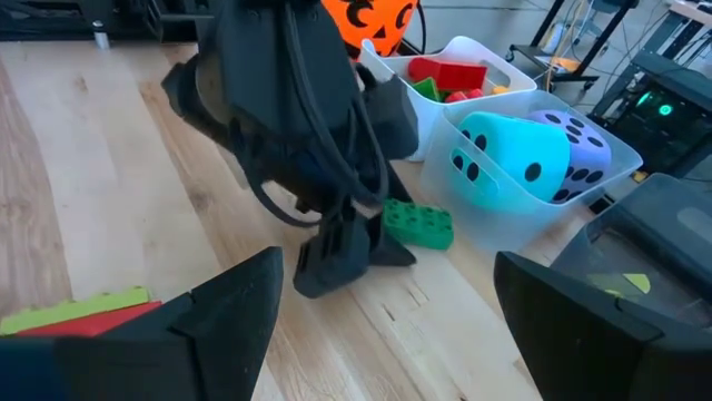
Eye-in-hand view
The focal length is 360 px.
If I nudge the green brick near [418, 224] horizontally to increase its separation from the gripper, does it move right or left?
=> right
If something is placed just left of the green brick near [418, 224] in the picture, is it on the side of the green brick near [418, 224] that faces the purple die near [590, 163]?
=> no
